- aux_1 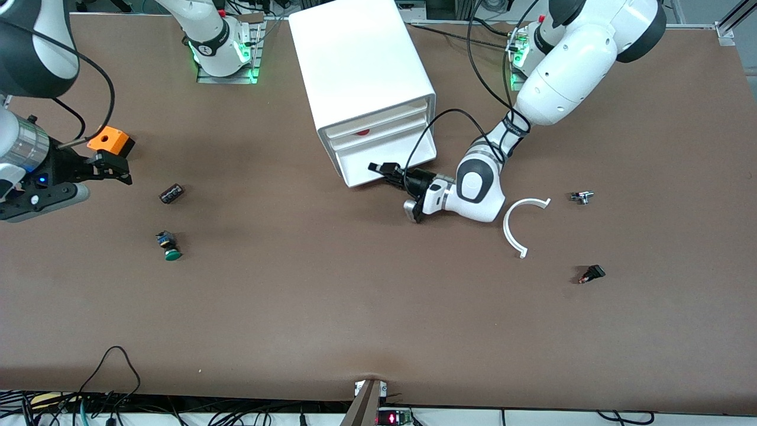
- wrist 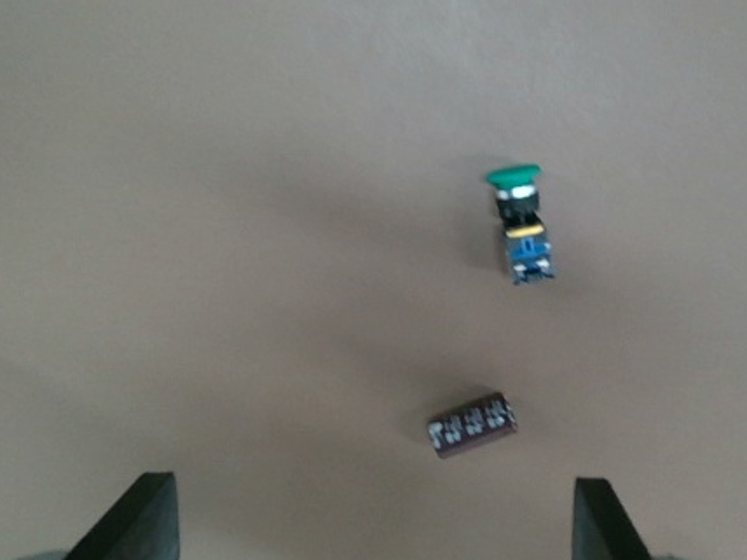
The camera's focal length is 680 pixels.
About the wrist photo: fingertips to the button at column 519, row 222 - 31.5 centimetres
